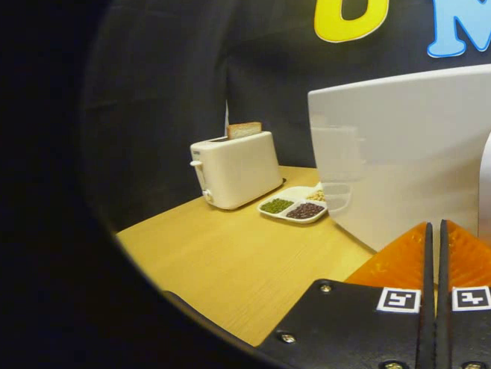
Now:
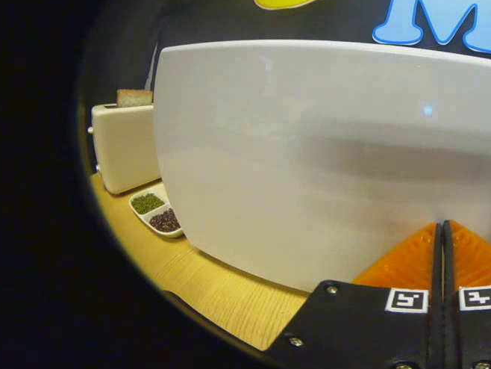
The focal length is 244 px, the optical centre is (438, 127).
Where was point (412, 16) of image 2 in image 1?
[454, 32]
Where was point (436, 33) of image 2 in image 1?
[476, 43]
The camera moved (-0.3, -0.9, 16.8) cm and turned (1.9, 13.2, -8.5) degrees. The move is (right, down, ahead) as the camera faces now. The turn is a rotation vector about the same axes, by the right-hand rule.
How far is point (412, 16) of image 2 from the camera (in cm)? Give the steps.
Same point in image 1: (454, 32)
Lens distortion: too large to triangulate
Depth ≈ 47.5 cm
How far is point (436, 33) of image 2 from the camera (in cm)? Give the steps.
Same point in image 1: (476, 43)
Lens distortion: too large to triangulate
Depth ≈ 48.1 cm
